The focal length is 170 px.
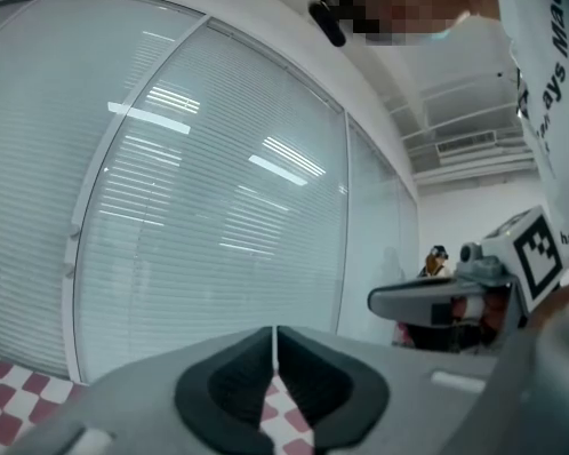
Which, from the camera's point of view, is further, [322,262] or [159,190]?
[322,262]

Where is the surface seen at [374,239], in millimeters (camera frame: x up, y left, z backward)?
(-86, -714, -1305)

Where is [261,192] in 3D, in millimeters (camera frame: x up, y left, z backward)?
(138, 90, -667)

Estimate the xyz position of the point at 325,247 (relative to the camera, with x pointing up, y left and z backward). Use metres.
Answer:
(-0.102, -0.212, -0.886)

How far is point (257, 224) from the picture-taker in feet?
2.105

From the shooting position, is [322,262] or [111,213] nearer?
[111,213]

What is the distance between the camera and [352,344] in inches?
2.89

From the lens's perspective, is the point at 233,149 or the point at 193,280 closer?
the point at 193,280

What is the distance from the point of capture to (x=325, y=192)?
944 millimetres

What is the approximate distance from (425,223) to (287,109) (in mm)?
3167

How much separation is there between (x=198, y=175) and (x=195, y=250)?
0.242 meters

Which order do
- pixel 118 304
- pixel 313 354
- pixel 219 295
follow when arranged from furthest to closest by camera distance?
pixel 219 295
pixel 118 304
pixel 313 354

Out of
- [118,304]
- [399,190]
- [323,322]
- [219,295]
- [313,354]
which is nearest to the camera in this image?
[313,354]

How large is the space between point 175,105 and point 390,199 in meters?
1.947

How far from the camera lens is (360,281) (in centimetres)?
110.2

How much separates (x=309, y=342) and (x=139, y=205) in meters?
0.519

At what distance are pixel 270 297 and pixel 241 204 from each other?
0.377 metres

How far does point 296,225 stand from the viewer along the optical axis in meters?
0.771

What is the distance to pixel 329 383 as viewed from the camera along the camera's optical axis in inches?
2.30

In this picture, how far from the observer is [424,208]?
280.0 cm

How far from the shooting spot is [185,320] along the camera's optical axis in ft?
1.360

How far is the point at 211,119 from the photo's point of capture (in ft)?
1.813

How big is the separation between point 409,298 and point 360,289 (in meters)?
1.121
